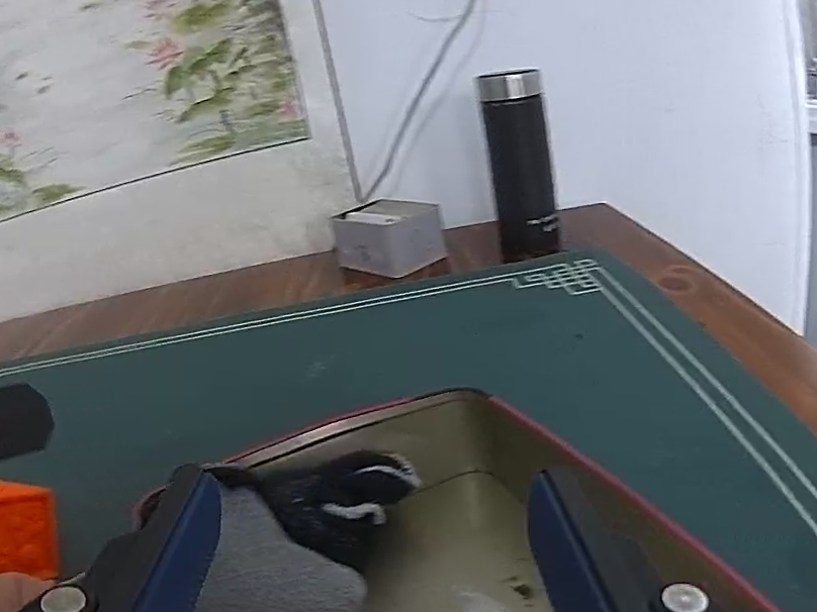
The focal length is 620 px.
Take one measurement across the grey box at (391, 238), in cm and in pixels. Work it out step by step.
Physical size ≈ 12.1 cm
Opposite edges: (336, 246), (442, 231)
Apparent size = √((442 - 336)² + (246 - 231)²) = 107 px
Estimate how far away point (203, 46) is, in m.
0.698
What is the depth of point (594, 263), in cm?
57.3
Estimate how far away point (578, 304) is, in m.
0.500
